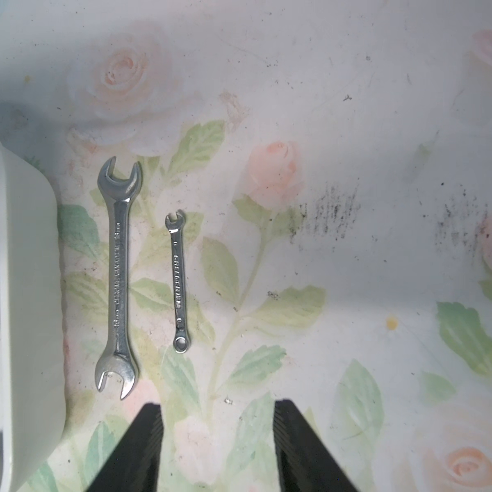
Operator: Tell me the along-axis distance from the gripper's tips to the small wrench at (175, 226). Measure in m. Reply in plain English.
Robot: Measured along the approach axis, the fingertips are short of the small wrench at (175, 226) by 0.138 metres.
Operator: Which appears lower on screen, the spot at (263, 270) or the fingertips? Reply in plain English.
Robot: The fingertips are lower in the 2D image.
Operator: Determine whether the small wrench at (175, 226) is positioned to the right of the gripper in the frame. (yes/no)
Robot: No
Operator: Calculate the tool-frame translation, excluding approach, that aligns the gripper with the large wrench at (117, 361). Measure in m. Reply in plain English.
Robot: The in-plane displacement from the gripper axis to the large wrench at (117, 361) amounts to 0.070 metres to the left and 0.074 metres down.
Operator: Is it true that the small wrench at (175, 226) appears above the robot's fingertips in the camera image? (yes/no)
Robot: Yes.
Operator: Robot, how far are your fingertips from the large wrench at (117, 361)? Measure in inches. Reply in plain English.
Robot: The gap from the gripper tips to the large wrench at (117, 361) is around 5.3 inches.
